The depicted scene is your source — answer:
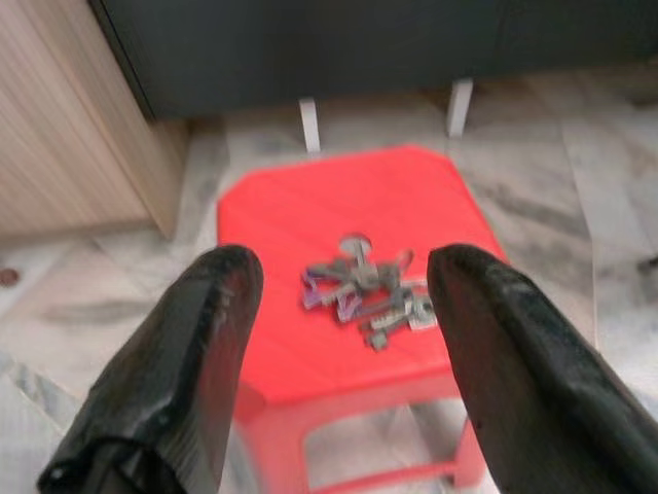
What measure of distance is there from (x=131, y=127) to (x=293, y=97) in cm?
35.5

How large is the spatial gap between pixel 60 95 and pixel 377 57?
0.62 m

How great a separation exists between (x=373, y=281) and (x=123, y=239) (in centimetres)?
87.1

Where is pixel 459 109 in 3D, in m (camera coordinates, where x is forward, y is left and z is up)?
(1.123, -0.360, 0.363)

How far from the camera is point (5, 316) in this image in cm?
91.2

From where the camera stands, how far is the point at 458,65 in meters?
0.93

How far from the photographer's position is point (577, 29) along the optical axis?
0.89 metres

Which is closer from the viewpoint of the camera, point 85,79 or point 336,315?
point 336,315

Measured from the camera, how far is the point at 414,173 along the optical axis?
1.489 ft

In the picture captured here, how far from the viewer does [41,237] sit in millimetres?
966

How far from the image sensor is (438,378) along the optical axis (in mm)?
319

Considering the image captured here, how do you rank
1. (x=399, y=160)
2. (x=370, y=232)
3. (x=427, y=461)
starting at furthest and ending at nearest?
(x=427, y=461) > (x=399, y=160) > (x=370, y=232)

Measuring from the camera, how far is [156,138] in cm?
98.2

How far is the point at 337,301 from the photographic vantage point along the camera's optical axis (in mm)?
351

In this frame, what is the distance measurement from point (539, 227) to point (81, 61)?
997 millimetres

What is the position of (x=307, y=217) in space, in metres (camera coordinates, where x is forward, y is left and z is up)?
(0.422, 0.020, 0.025)

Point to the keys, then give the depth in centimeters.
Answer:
[366,291], 35.2 centimeters

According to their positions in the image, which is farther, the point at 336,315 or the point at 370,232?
the point at 370,232
